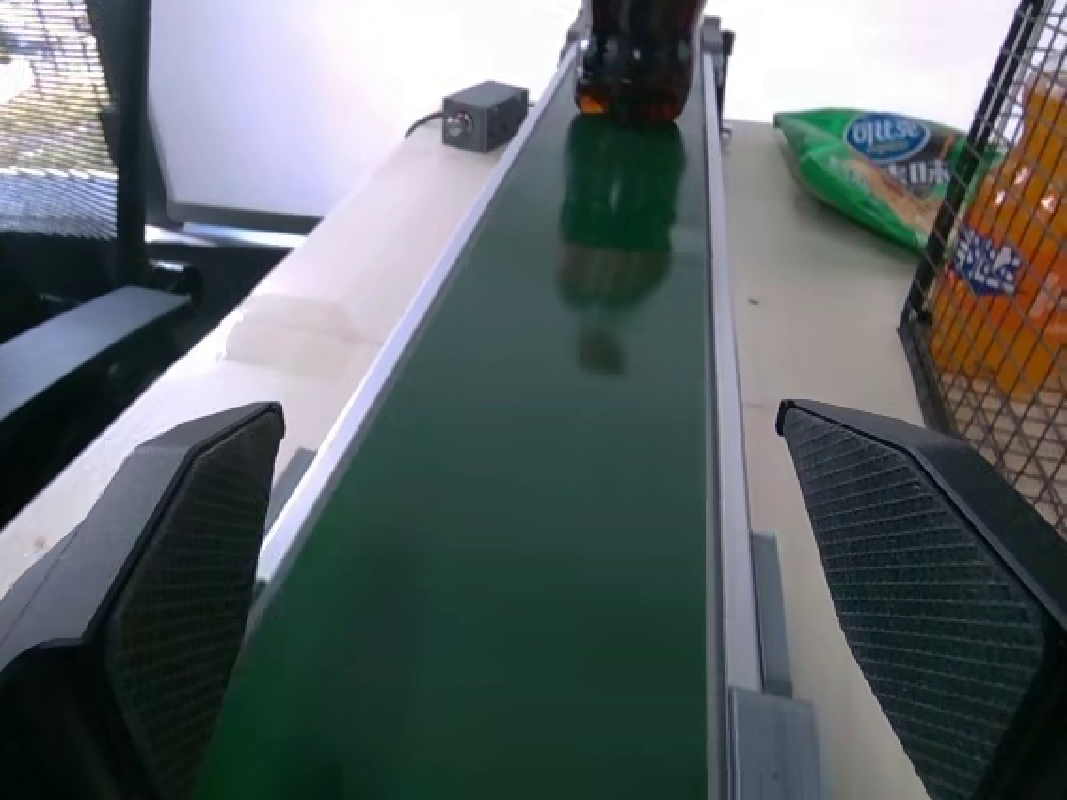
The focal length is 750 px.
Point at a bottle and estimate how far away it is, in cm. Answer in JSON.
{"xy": [644, 10], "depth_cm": 33.5}
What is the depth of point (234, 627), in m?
0.083
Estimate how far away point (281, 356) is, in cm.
33.2
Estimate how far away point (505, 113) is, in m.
0.546
